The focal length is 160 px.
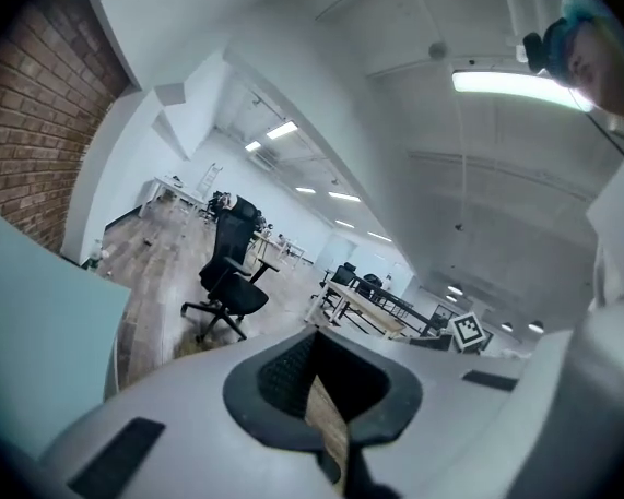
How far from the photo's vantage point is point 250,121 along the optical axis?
3.828 m

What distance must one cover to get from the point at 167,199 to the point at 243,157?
2.958 meters

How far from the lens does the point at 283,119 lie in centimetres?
313.0

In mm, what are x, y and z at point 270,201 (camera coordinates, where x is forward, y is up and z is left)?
(5821, 1769, 1530)

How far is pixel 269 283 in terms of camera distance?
10.703ft

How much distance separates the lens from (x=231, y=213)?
1307mm

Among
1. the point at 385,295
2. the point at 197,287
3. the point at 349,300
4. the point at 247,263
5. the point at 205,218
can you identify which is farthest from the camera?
the point at 205,218

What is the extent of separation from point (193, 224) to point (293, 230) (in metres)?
3.281

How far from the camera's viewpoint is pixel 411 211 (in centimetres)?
326.3

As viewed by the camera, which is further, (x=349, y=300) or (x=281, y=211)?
(x=281, y=211)

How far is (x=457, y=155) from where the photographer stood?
6.022ft

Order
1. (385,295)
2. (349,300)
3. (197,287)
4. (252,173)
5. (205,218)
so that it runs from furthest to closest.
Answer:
1. (252,173)
2. (205,218)
3. (385,295)
4. (349,300)
5. (197,287)

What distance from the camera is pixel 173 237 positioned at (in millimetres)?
2373

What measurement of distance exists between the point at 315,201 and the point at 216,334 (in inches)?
202.38

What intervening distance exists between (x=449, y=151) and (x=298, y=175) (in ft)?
15.790

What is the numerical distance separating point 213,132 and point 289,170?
3070 millimetres

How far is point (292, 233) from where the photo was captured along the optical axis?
19.580ft

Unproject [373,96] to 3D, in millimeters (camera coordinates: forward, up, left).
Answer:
(1594, 1992, -795)

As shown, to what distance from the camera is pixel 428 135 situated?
188.0cm

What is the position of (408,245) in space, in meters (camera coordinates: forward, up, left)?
(3.883, 0.104, -2.470)

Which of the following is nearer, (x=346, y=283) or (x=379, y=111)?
(x=379, y=111)

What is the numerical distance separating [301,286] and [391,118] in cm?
400.2

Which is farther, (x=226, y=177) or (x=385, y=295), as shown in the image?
(x=226, y=177)
